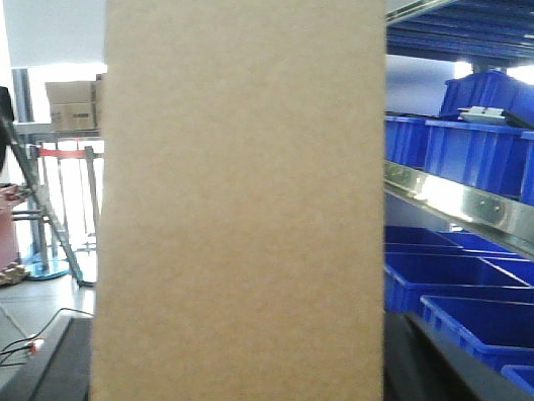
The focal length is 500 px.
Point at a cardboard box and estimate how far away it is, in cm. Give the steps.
Pixel: (241, 185)
Opposite edges: (101, 225), (383, 227)
Span in pixels = √((383 - 101)² + (227 - 225)²) = 282 px
Real span ≈ 4.5 cm
Distance = focal length · real span / span in pixels = 500 · 4.5 / 282 = 8.0 cm
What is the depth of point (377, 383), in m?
0.080
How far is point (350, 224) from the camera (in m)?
0.080
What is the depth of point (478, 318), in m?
1.555
